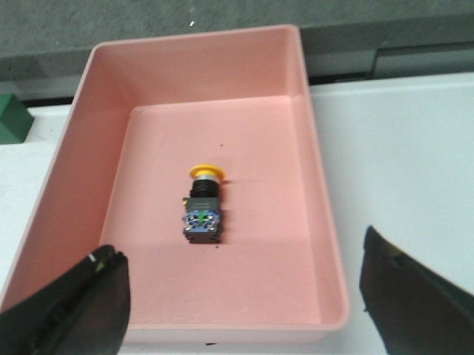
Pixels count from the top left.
In order to align with the yellow cap, should the arm translate left or right? Answer: left
What's the forward offset of the yellow cap from the fingertips along the tool axis (cm)? Answer: 25.9
How far is the pink bin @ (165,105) from my fingertips (cm)? Answer: 40.6
